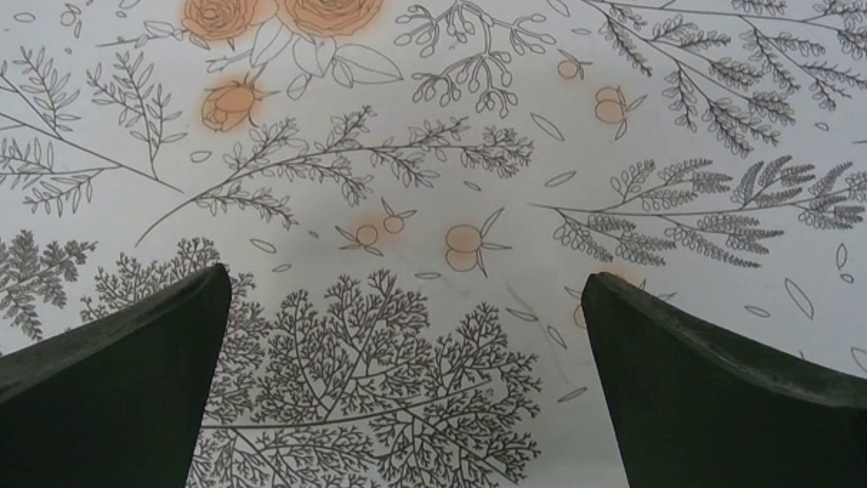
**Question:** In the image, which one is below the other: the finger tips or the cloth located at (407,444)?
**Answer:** The cloth located at (407,444).

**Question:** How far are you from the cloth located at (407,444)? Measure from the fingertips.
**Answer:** 4.9 cm.

